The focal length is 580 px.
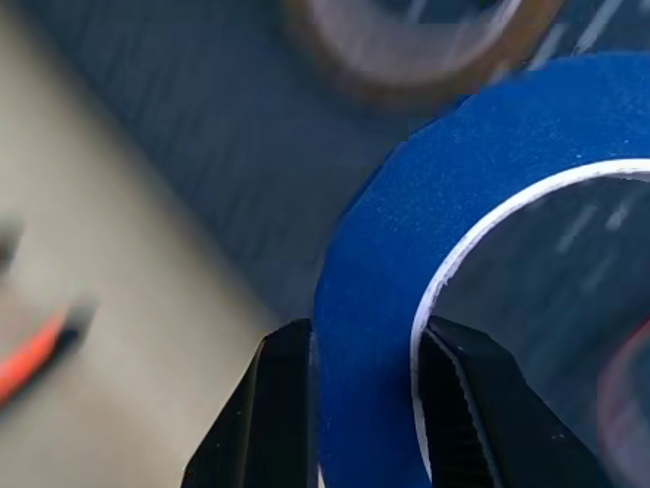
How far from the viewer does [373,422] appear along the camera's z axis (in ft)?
0.310

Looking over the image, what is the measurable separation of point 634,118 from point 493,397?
0.056 meters

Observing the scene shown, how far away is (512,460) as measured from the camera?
6.1cm

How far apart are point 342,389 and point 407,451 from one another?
0.015 metres

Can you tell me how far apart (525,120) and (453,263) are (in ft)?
0.085

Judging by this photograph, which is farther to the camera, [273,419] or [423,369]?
[423,369]

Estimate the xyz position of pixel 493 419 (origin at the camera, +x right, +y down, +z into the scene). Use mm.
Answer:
(19, 20, 66)

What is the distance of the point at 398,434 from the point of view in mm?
94

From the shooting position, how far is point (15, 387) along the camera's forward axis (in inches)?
8.79

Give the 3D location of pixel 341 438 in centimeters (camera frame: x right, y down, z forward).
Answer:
(0.3, 3.2, 9.4)

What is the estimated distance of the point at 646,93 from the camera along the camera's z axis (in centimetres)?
9.7

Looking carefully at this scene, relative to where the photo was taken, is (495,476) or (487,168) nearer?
(495,476)

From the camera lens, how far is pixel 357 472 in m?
0.094

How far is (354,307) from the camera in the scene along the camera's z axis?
0.311ft

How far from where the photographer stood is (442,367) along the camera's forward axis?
83 mm

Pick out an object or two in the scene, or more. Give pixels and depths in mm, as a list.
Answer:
- blue tape (373, 300): 95 mm
